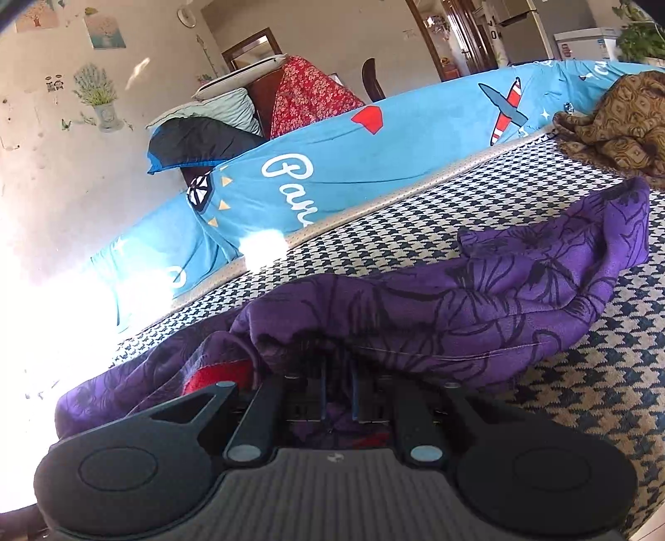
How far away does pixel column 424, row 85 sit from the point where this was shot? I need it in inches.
It's 122.8 in away.
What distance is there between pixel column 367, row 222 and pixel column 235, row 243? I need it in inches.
About 9.1 in.
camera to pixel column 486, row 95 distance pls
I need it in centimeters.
Somewhere near 49.4 cm.
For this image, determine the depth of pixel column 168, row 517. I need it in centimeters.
Roughly 3.5 cm.
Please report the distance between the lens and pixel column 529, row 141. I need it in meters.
Close to 0.492 m.
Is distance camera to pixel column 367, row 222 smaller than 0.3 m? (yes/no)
No
